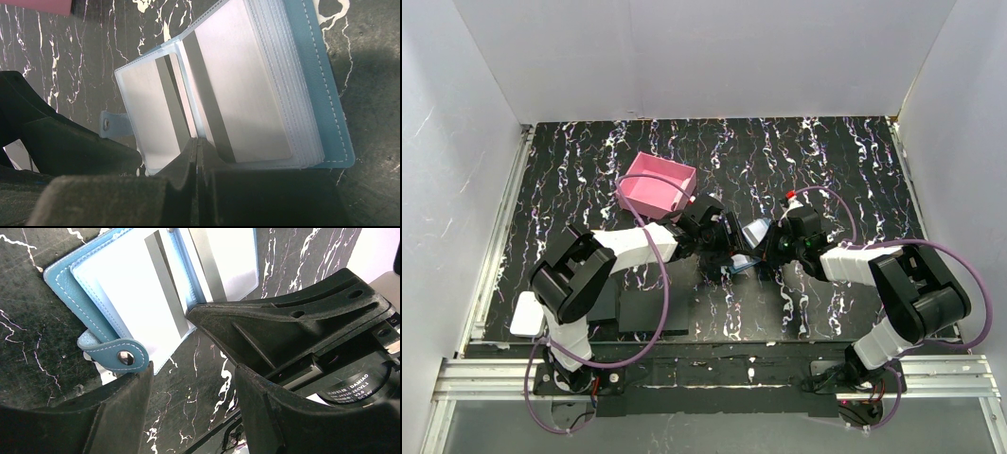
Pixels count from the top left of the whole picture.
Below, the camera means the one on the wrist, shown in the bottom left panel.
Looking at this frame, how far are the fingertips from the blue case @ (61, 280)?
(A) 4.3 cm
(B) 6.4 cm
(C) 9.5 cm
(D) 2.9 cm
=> (C)
